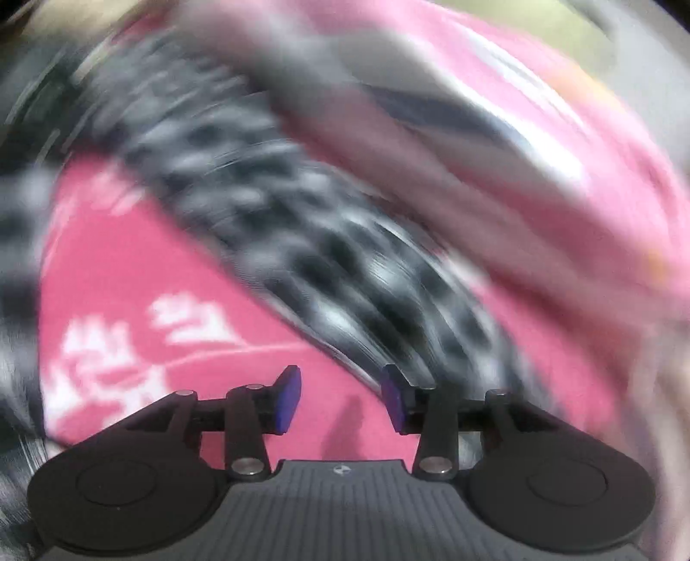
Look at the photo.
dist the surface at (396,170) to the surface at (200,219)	22.8 cm.
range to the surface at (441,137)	29.1 cm.
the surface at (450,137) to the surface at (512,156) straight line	6.6 cm.
